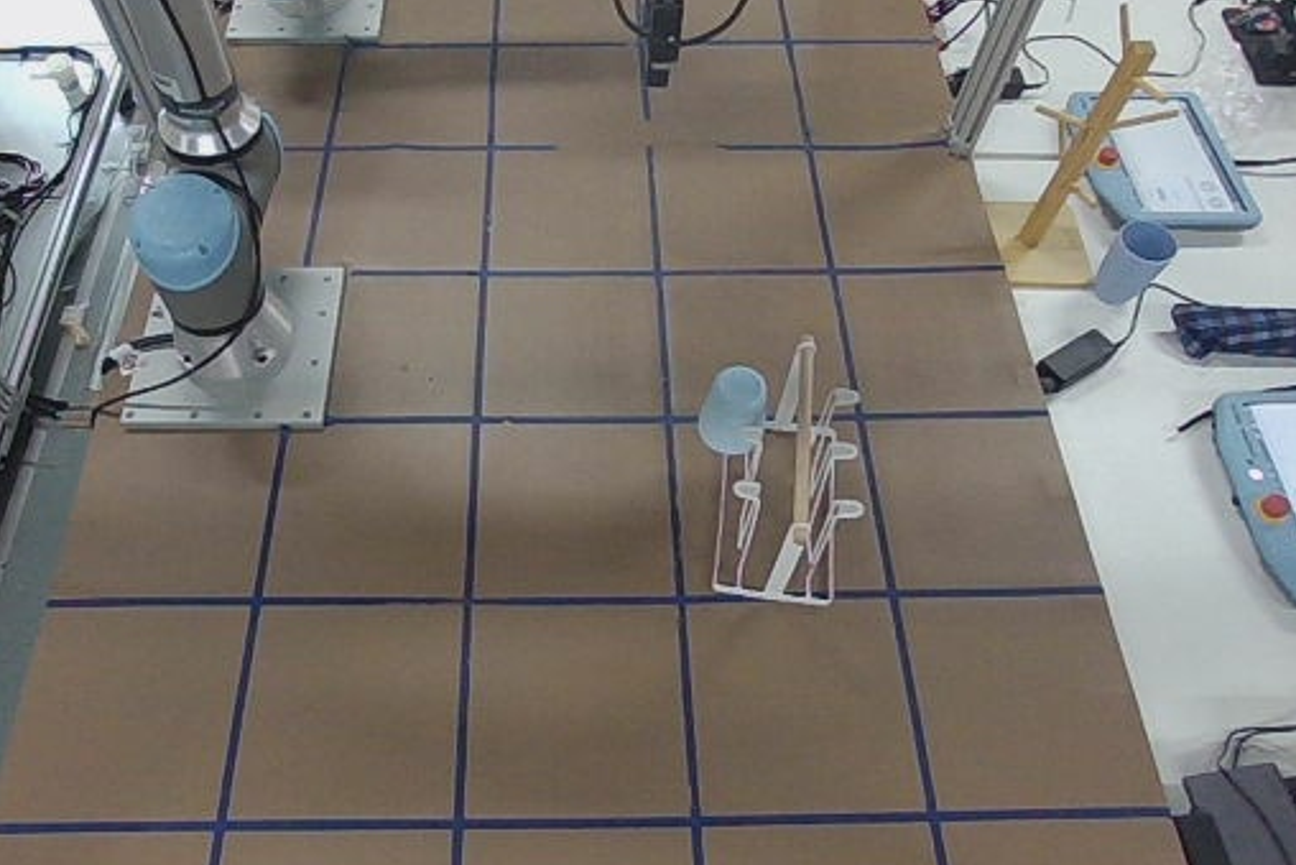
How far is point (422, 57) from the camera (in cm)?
152.1
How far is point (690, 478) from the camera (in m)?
1.139
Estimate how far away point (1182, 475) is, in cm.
122.5
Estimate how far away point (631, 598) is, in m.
1.062
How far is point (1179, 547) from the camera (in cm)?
117.4
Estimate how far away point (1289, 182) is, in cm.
148.5
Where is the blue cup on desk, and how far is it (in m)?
(1141, 248), 1.310 m
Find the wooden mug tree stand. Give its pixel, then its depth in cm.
(1049, 238), 140.0 cm
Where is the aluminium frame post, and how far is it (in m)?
(1026, 6), 1.193 m
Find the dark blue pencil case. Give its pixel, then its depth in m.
(1202, 332), 1.304 m
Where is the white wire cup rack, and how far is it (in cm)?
(776, 496), 111.6 cm
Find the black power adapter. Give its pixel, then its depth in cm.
(1093, 348), 130.0 cm
